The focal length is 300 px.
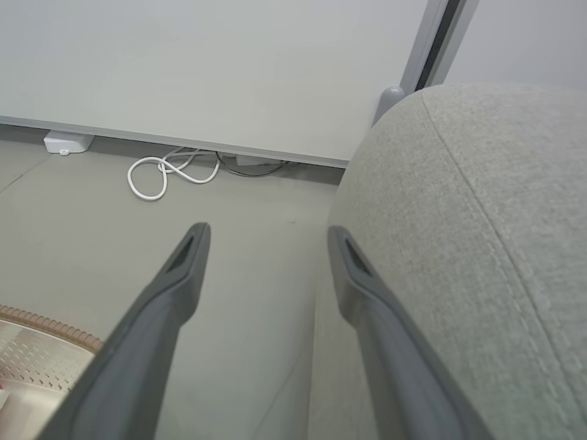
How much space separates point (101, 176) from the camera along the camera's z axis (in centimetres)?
62.8

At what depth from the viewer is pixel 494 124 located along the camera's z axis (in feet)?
0.604

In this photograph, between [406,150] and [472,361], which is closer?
[472,361]

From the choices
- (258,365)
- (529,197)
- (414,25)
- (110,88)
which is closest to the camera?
(529,197)

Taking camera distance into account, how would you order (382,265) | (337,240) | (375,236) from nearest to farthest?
(337,240) < (382,265) < (375,236)

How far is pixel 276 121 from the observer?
1.953 feet

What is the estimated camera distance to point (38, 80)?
0.560 metres

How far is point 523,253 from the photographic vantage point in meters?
0.116

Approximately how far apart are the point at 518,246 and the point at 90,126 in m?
0.772

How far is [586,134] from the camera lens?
16.3cm

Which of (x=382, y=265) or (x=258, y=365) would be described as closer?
(x=382, y=265)

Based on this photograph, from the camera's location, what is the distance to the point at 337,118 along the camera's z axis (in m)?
0.583

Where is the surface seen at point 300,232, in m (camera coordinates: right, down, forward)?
(0.011, 0.025, 0.584)

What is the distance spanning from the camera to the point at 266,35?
492mm

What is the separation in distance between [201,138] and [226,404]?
0.500m

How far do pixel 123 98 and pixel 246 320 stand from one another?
50.4cm

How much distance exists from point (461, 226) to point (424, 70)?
490mm

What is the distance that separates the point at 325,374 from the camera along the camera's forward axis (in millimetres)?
216

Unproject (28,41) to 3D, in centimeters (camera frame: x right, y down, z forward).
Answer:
(-50.6, -34.2, 50.9)

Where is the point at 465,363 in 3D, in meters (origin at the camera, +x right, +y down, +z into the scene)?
(0.058, 0.049, 0.104)

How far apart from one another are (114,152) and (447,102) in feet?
2.387

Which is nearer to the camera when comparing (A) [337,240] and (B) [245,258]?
(A) [337,240]

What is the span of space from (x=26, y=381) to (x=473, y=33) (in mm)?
774
